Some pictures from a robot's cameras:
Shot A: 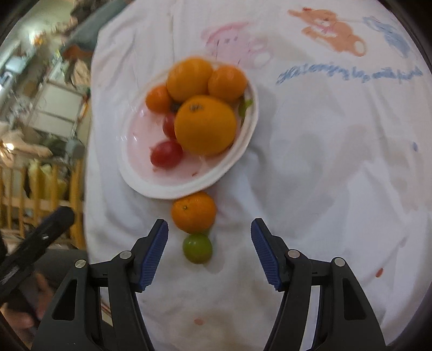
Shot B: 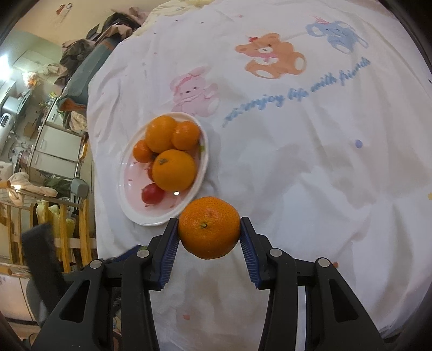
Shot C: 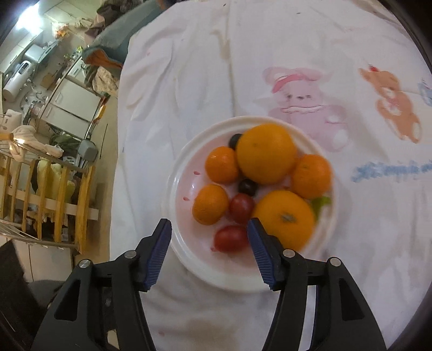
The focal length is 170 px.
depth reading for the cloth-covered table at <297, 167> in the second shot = 0.169 m.
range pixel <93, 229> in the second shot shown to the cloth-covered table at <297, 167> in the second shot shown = 1.789 m.
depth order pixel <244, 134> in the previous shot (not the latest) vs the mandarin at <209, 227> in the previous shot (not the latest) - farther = Pixel <244, 134> in the previous shot (not the latest).
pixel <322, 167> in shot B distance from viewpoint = 0.154 m.
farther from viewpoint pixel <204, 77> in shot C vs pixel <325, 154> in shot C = Pixel <204, 77> in shot C.
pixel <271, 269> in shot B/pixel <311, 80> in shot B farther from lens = Pixel <311, 80> in shot B.
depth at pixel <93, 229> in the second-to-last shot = 1.325 m.
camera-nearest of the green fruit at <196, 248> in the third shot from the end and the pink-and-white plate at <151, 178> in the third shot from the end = The green fruit.
